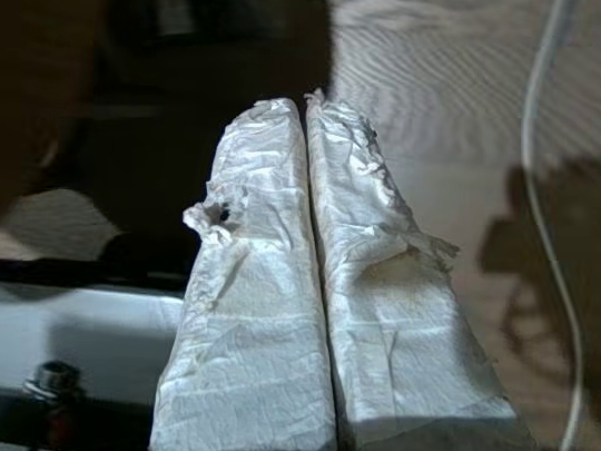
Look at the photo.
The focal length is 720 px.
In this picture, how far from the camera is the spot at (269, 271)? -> ~8.8 centimeters.
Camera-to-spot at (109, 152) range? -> ~82.9 centimeters.
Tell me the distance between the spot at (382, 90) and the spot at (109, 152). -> ~32.3 centimeters.
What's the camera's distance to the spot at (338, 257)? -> ~9.1 centimeters.
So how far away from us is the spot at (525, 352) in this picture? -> ~79.6 centimeters.
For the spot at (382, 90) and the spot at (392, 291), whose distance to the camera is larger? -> The spot at (382, 90).
